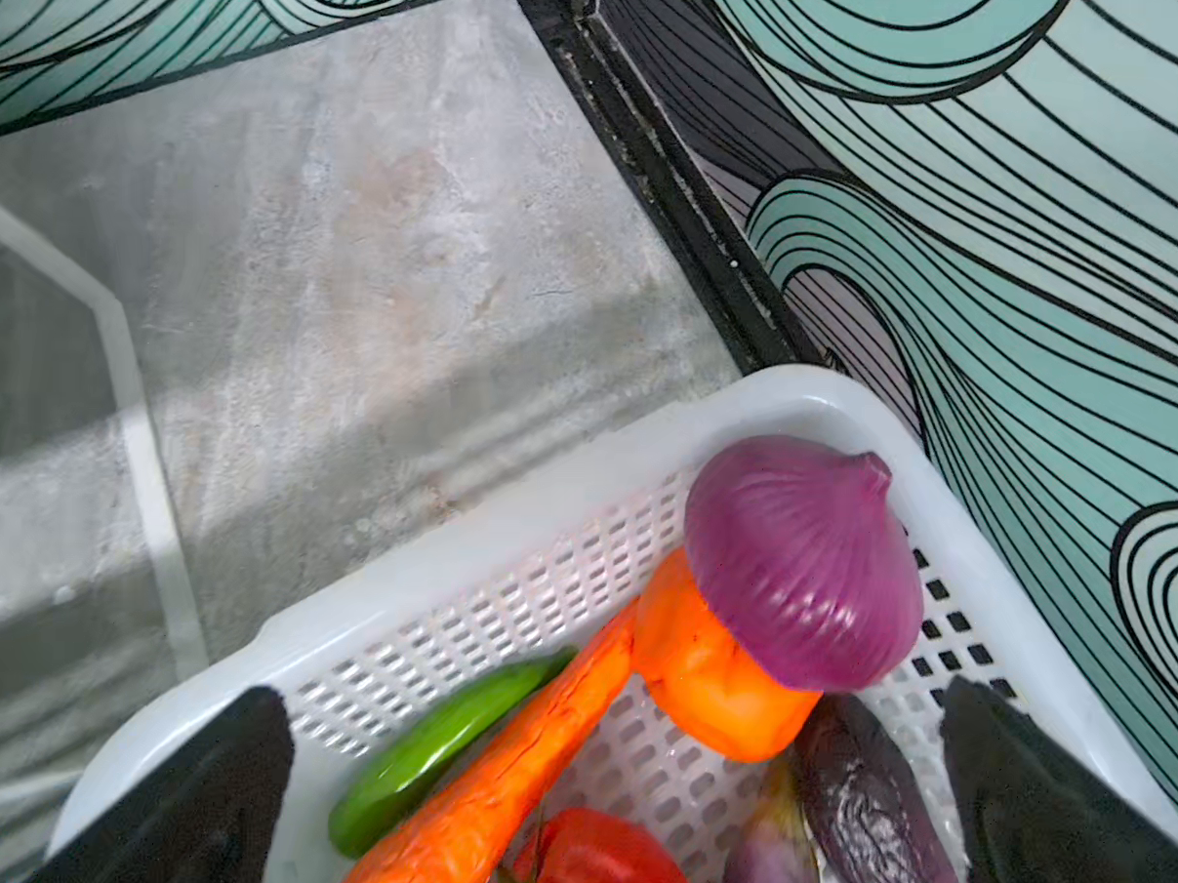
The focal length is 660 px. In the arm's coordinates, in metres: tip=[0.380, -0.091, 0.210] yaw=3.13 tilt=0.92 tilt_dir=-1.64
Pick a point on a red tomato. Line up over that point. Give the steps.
Red tomato: at (598, 881)
Going straight down, the gripper lands at: (565, 701)
Error right in the picture ~ 0.010 m
Error up in the picture ~ -0.044 m
Picture right, in the arm's axes = (cos(yaw), sin(yaw)) = (cos(3.13), sin(3.13)) = (-1.000, 0.012)
Picture up, in the arm's axes = (-sin(yaw), cos(yaw)) = (-0.012, -1.000)
Move = error right * picture right + error up * picture up = 0.010 * (-1.000, 0.012) + (-0.044) * (-0.012, -1.000) = (-0.009, 0.044) m
Target = tip + move = (0.380, -0.091) + (-0.009, 0.044) = (0.371, -0.047) m
Length of the move = sqrt((-0.009)**2 + 0.044**2) = 0.045 m
Lined up before the move (within 0.02 m)? 0.045 >= 0.02, so no
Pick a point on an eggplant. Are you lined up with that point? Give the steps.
Eggplant: at (883, 823)
Going straight down, the gripper lands at: (565, 701)
Error right in the picture ~ 0.107 m
Error up in the picture ~ -0.035 m
Picture right, in the arm's axes = (cos(yaw), sin(yaw)) = (cos(3.13), sin(3.13)) = (-1.000, 0.012)
Picture up, in the arm's axes = (-sin(yaw), cos(yaw)) = (-0.012, -1.000)
Move = error right * picture right + error up * picture up = 0.107 * (-1.000, 0.012) + (-0.035) * (-0.012, -1.000) = (-0.107, 0.036) m
Target = tip + move = (0.380, -0.091) + (-0.107, 0.036) = (0.273, -0.055) m
Length of the move = sqrt((-0.107)**2 + 0.036**2) = 0.113 m
Lined up (within 0.02 m)? 0.113 >= 0.02, so no
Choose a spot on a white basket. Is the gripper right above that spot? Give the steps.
White basket: at (541, 523)
Going straight down, the gripper lands at: (565, 701)
Error right in the picture ~ -0.011 m
Error up in the picture ~ 0.047 m
Picture right, in the arm's axes = (cos(yaw), sin(yaw)) = (cos(3.13), sin(3.13)) = (-1.000, 0.012)
Picture up, in the arm's axes = (-sin(yaw), cos(yaw)) = (-0.012, -1.000)
Move = error right * picture right + error up * picture up = -0.011 * (-1.000, 0.012) + 0.047 * (-0.012, -1.000) = (0.010, -0.047) m
Target = tip + move = (0.380, -0.091) + (0.010, -0.047) = (0.390, -0.138) m
Length of the move = sqrt(0.010**2 + (-0.047)**2) = 0.048 m
Lined up (within 0.02 m)? 0.048 >= 0.02, so no
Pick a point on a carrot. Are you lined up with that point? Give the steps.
Carrot: at (519, 771)
Going straight down, the gripper lands at: (565, 701)
Error right in the picture ~ -0.016 m
Error up in the picture ~ -0.020 m
Picture right, in the arm's axes = (cos(yaw), sin(yaw)) = (cos(3.13), sin(3.13)) = (-1.000, 0.012)
Picture up, in the arm's axes = (-sin(yaw), cos(yaw)) = (-0.012, -1.000)
Move = error right * picture right + error up * picture up = -0.016 * (-1.000, 0.012) + (-0.020) * (-0.012, -1.000) = (0.016, 0.020) m
Target = tip + move = (0.380, -0.091) + (0.016, 0.020) = (0.396, -0.071) m
Length of the move = sqrt(0.016**2 + 0.020**2) = 0.026 m
Lined up (within 0.02 m)? 0.026 >= 0.02, so no
